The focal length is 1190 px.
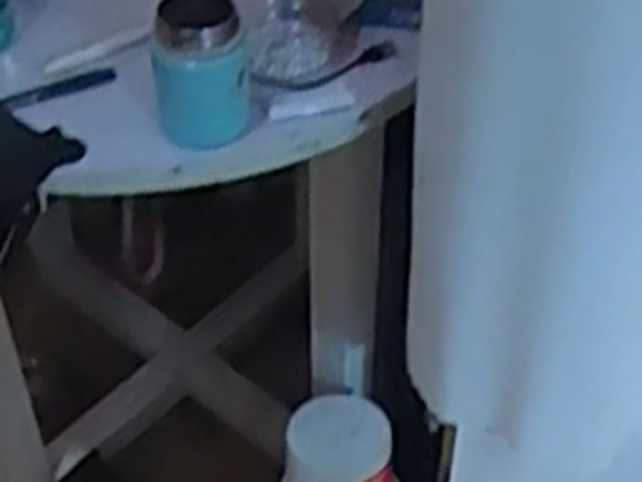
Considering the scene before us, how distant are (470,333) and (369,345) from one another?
306 mm

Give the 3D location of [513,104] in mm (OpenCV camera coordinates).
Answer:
(120, -86, 757)

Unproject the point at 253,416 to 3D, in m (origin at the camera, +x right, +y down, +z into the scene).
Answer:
(-0.091, 0.235, 1.608)

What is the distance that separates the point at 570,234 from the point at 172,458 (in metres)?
0.761

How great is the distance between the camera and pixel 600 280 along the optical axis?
0.845 m

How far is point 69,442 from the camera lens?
1407 mm

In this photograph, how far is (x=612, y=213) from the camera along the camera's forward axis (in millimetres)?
804

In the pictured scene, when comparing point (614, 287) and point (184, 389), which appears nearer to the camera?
point (614, 287)

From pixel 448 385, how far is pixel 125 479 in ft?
1.874

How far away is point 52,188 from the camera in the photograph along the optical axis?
0.878 metres

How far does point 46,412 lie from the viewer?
1.512 meters

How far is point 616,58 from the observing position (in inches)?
28.64

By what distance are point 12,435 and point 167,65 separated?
0.693m

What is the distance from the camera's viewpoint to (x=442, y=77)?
0.809 meters

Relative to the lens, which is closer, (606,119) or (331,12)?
(606,119)

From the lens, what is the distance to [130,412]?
1446mm

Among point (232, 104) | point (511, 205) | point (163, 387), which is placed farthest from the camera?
point (163, 387)

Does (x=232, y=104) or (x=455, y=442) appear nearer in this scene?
(x=232, y=104)

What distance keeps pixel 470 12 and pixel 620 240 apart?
0.634ft

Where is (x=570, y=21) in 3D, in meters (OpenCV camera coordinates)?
(0.145, -0.128, 0.705)

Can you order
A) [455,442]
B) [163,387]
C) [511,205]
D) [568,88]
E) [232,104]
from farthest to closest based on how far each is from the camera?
[163,387], [455,442], [232,104], [511,205], [568,88]

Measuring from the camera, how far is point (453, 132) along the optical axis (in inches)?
32.11

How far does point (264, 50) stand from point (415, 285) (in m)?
0.227
